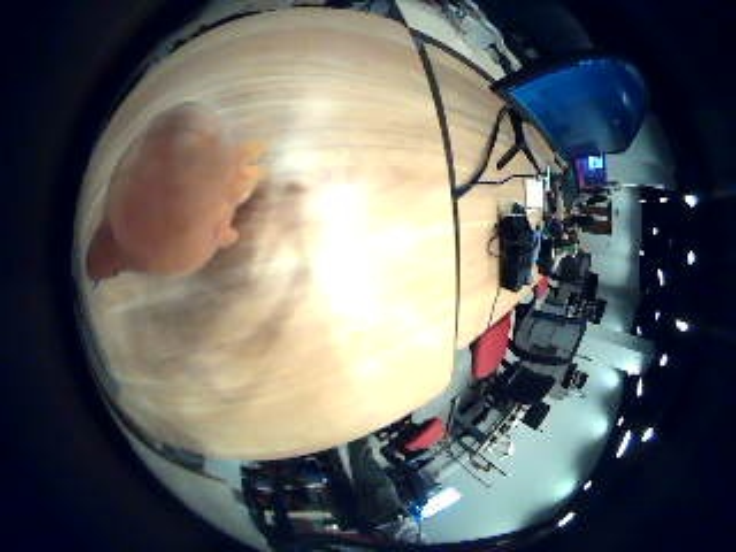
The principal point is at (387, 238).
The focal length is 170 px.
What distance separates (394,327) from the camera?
203 millimetres

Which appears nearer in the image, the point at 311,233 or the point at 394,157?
the point at 311,233

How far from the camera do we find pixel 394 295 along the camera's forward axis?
0.197 m

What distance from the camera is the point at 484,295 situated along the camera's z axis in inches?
14.61

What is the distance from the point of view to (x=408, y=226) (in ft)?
0.640

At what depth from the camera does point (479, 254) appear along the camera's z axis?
34.2 cm

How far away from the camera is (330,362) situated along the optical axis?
16.9 centimetres

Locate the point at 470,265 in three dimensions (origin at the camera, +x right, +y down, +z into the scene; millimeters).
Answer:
(174, 29, 330)

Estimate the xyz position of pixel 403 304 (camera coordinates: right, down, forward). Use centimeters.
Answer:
(2.3, 6.5, 20.5)

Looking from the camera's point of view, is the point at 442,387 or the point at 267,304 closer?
the point at 267,304

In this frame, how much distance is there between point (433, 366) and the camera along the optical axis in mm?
253

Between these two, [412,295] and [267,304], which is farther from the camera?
[412,295]

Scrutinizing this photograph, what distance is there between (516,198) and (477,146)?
223mm

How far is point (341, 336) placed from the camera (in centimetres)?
17.3

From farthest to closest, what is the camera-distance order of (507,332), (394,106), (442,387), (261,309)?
1. (507,332)
2. (442,387)
3. (394,106)
4. (261,309)

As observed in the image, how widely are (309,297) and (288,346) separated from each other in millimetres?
58

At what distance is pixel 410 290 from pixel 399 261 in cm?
4.3

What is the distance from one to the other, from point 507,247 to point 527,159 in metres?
0.409

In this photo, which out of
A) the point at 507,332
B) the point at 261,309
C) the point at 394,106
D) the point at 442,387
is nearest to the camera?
the point at 261,309

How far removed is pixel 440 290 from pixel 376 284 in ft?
0.332

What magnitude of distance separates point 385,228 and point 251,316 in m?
0.159

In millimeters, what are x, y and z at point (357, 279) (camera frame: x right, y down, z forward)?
(-28, 29, 174)

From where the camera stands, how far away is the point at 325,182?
149 mm
